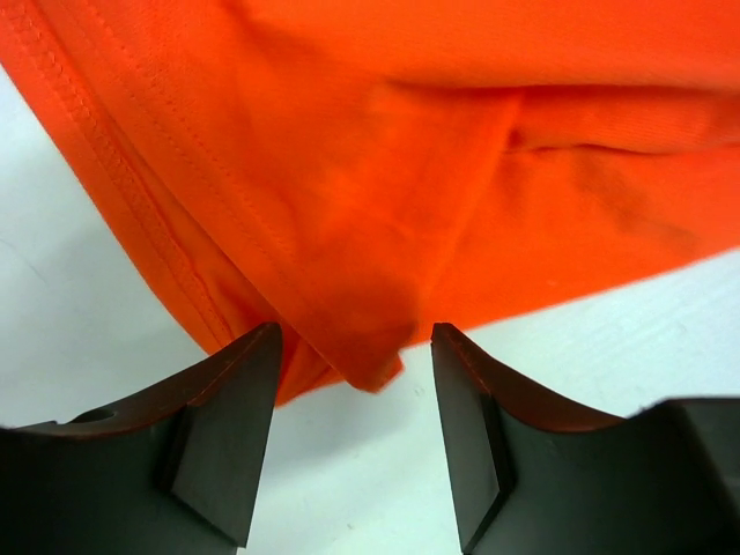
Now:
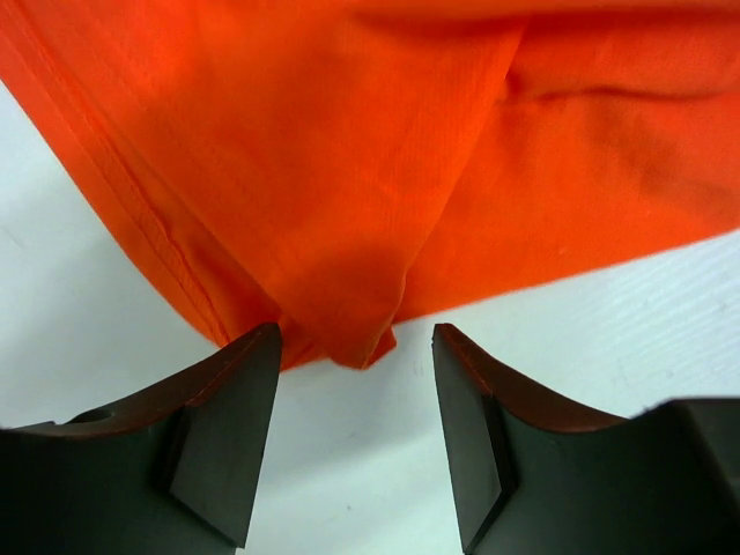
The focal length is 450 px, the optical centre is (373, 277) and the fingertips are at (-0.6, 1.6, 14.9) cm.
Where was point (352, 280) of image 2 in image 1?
[368, 309]
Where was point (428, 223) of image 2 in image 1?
[440, 260]
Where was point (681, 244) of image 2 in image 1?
[649, 276]
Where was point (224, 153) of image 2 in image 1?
[253, 194]
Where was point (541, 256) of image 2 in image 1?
[533, 286]
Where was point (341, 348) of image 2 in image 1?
[356, 373]
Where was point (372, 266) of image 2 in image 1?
[387, 297]
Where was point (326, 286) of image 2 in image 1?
[344, 315]
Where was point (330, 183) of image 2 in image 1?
[351, 222]
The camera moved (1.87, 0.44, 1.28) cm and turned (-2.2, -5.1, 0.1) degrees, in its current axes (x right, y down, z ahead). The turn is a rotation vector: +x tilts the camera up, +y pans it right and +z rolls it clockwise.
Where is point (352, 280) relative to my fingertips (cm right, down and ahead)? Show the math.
Match in image 1: (368, 309)
Lens distortion: small
Corrected for the turn = (368, 309) rotated by (2.2, 5.1, -0.1) degrees = (408, 292)
Shift in x = 408 - 352 = 56 px
Pixels from centre = 408 - 373 = 35 px
Depth = (focal length * move right - pixels from centre * move ahead) / shift = (450 * 1.87 - 35 * 1.28) / 56 = (841.5 - 44.8) / 56 = 796.7 / 56 = 14.2 cm
Right of the camera = (x - centre x) * depth / focal length = (352 - 373) * 14.2 / 450 = -0.7 cm
Down from the camera = (y - centre y) * depth / focal length = (280 - 277) * 14.2 / 450 = 0.1 cm
Offset = (right, down, depth) - fingertips = (-0.7, 0.1, 14.2) - (-0.6, 1.6, 14.9) = (-0.1, -1.5, -0.7) cm
Is that point where the fingertips would close? maybe
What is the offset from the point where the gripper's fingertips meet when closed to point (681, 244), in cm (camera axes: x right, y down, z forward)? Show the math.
Match in image 1: (649, 276)
Lens distortion: small
Corrected for the turn = (649, 276) rotated by (2.2, 5.1, -0.1) degrees = (708, 258)
Shift in x = 708 - 681 = 27 px
Pixels from centre = 708 - 373 = 335 px
Depth = (focal length * move right - pixels from centre * move ahead) / shift = (450 * 1.87 - 335 * 1.28) / 27 = (841.5 - 428.8) / 27 = 412.7 / 27 = 15.3 cm
Right of the camera = (x - centre x) * depth / focal length = (681 - 373) * 15.3 / 450 = 10.5 cm
Down from the camera = (y - centre y) * depth / focal length = (244 - 277) * 15.3 / 450 = -1.1 cm
Offset = (right, down, depth) - fingertips = (10.5, -1.1, 15.3) - (-0.6, 1.6, 14.9) = (11.1, -2.7, 0.4) cm
Is that point where the fingertips would close? no
